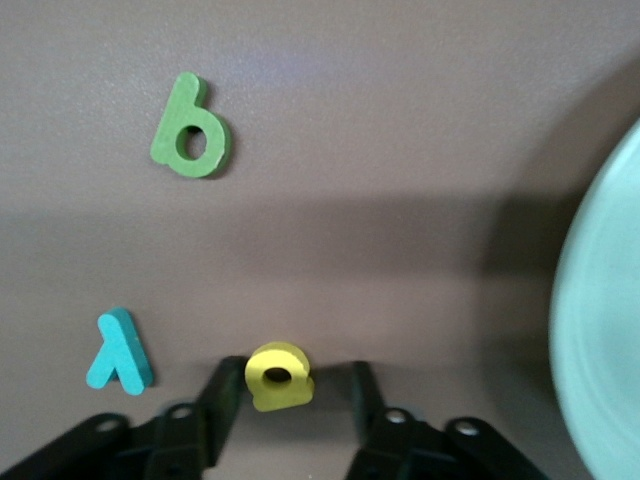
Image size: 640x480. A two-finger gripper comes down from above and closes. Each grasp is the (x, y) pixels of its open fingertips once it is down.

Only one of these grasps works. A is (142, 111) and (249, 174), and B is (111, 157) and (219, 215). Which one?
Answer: A

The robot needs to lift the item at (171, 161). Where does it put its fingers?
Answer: [[141, 102], [263, 158]]

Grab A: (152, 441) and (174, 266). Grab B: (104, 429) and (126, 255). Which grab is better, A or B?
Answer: B

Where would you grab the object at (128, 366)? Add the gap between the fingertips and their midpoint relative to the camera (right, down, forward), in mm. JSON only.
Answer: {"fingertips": [[112, 396], [124, 295]], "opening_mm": 45, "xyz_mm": [-82, 43, 155]}

